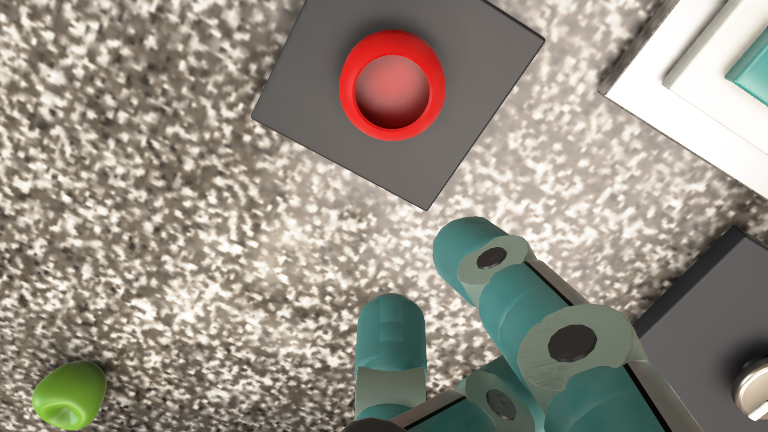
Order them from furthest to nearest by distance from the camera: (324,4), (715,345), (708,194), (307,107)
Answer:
(715,345) → (708,194) → (307,107) → (324,4)

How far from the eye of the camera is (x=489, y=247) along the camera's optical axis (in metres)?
0.12

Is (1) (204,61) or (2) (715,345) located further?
(2) (715,345)

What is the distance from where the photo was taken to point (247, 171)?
0.38 m

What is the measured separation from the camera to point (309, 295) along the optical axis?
1.397ft

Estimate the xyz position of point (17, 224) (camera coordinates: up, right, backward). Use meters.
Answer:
(-0.006, -0.267, -0.402)

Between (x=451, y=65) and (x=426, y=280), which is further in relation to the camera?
(x=426, y=280)

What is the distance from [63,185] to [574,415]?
0.40 m

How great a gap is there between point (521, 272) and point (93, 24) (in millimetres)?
332

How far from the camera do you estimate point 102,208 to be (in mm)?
394

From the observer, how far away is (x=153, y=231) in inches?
15.83

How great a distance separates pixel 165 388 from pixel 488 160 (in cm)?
33.5

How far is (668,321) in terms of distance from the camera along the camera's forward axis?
40.8 centimetres

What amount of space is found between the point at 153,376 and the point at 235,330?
92 millimetres

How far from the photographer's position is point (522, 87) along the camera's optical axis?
0.35 meters

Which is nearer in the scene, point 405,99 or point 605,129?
point 405,99

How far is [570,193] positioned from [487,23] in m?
0.14

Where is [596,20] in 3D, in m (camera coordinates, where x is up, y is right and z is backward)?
(0.116, 0.126, -0.328)

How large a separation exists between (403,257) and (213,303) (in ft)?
0.51

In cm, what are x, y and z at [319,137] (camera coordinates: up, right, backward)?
(4.9, -4.1, -34.7)

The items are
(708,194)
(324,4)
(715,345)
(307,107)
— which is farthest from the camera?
(715,345)

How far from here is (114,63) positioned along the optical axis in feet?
1.13

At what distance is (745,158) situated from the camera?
34.9 cm
